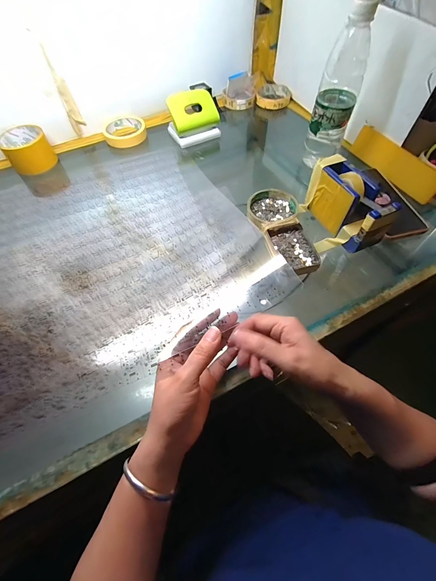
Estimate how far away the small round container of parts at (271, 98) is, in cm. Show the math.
Endpoints: (255, 97), (291, 97)
Actual size ≈ 9.0 cm
Size in the image = 291 − 255 = 36 px
Focal length ≈ 270 px
Distance from the camera = focal length × actual size / size in the image = 270 × 9.0 / 36 = 67.5 cm
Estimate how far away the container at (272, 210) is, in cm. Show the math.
Endpoints: (247, 210), (298, 210)
Actual size ≈ 8.5 cm
Size in the image = 298 − 247 = 51 px
Distance from the camera = focal length × actual size / size in the image = 270 × 8.5 / 51 = 45.0 cm
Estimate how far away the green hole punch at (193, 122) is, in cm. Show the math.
Endpoints: (189, 88), (189, 147)
Actual size ≈ 12.5 cm
Size in the image = 147 − 88 = 59 px
Distance from the camera = focal length × actual size / size in the image = 270 × 12.5 / 59 = 57.2 cm
